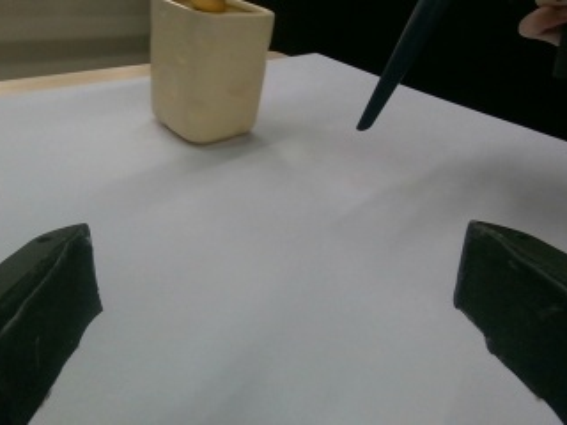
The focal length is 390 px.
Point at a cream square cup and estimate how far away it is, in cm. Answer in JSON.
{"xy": [209, 46], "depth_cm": 28.6}
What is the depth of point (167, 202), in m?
0.268
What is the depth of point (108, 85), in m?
0.424
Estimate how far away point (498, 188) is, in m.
0.355
